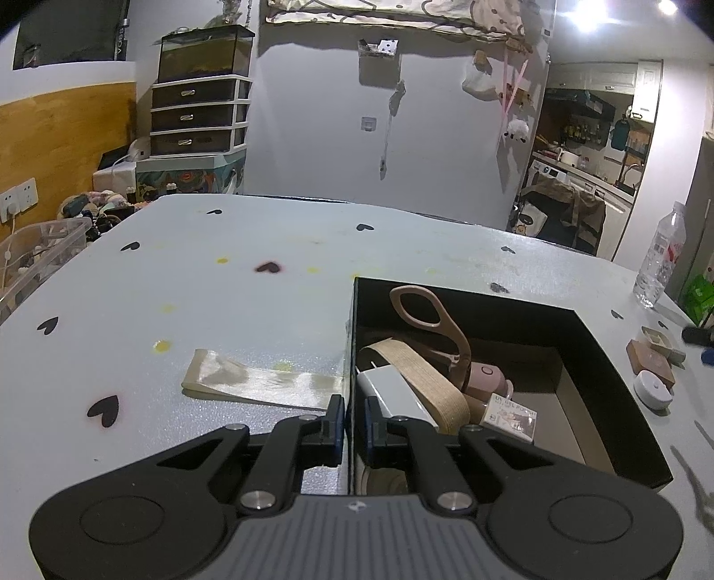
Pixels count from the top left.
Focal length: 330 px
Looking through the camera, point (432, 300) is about 222 mm away.
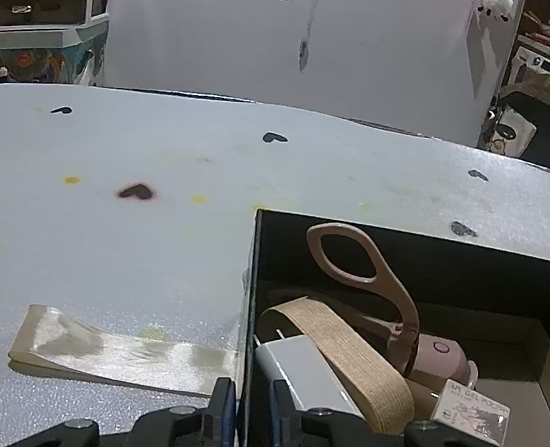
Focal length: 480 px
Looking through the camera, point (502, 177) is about 576 mm away.
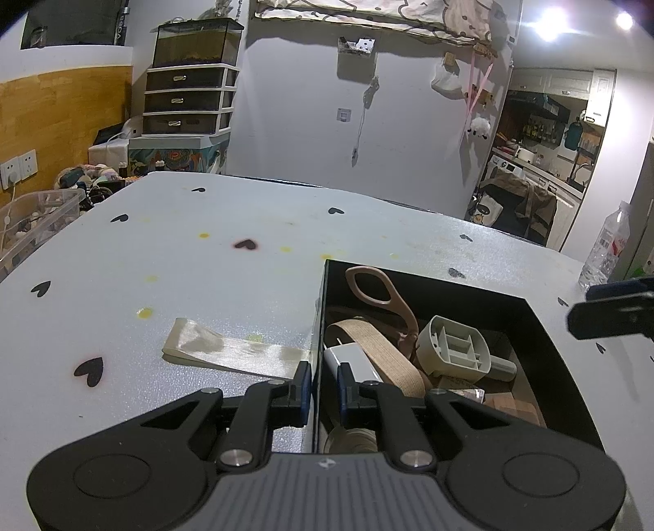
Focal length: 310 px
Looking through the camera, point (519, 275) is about 467 mm away.
